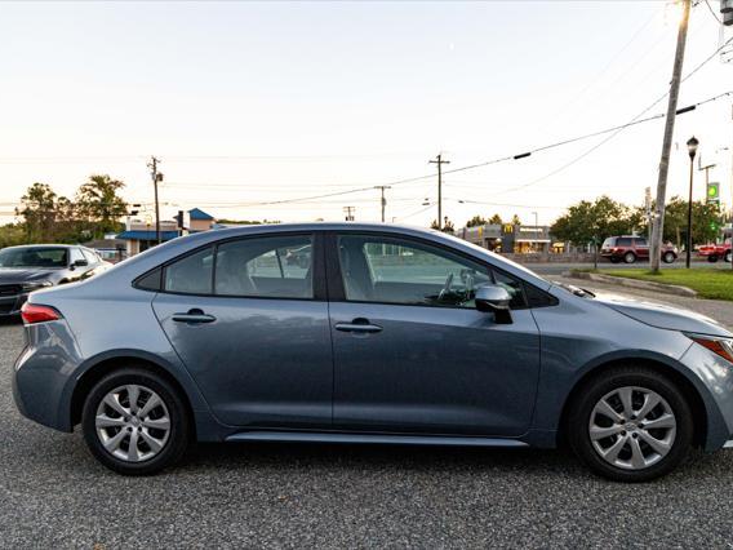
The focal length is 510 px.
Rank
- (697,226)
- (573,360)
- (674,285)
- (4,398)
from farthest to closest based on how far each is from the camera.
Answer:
(697,226)
(674,285)
(4,398)
(573,360)

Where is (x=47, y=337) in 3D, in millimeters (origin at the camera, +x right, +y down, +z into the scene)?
(-2017, 396, 3316)

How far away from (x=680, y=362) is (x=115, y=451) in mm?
3441

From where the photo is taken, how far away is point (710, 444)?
2943 mm

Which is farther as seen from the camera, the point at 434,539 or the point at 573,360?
the point at 573,360

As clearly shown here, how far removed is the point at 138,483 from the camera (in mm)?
3152

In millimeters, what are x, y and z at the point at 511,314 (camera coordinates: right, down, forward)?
(870, 236, 3049)

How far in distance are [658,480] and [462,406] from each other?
1.26 meters

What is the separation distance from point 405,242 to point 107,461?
231cm

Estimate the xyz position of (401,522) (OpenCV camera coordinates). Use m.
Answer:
(0.18, 1.26, 2.61)

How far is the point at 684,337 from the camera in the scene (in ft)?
9.77

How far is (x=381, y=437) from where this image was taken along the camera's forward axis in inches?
124

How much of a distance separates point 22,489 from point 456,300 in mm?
2800

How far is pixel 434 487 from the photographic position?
3.00 meters

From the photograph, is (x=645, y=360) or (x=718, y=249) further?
(x=718, y=249)

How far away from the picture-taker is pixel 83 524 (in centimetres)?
265

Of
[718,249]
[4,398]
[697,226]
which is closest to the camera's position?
[4,398]

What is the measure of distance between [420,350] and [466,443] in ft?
2.03

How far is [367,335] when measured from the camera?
10.1 ft

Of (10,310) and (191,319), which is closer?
(191,319)

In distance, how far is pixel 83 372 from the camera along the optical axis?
10.6 feet

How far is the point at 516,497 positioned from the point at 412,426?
697mm

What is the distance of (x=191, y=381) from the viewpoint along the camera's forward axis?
3183 millimetres
